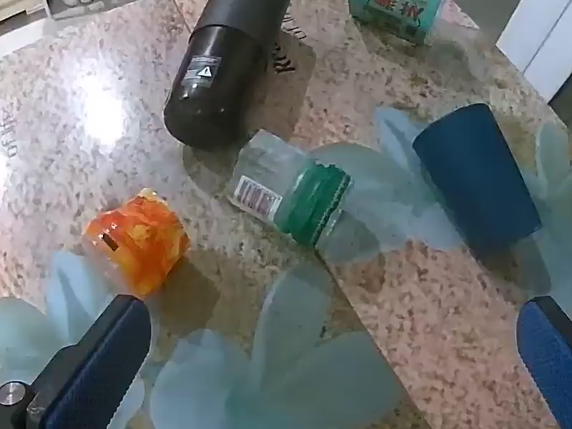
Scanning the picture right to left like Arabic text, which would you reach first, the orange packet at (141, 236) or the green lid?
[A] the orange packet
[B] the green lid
[B]
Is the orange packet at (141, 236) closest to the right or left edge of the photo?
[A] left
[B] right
[A]
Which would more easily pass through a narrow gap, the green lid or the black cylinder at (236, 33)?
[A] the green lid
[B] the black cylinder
[A]
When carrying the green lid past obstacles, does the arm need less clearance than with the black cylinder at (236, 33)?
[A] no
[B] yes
[B]
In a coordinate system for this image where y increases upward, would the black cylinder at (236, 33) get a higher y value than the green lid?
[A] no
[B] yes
[B]
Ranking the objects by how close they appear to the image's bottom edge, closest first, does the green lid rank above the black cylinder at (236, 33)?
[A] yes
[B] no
[A]
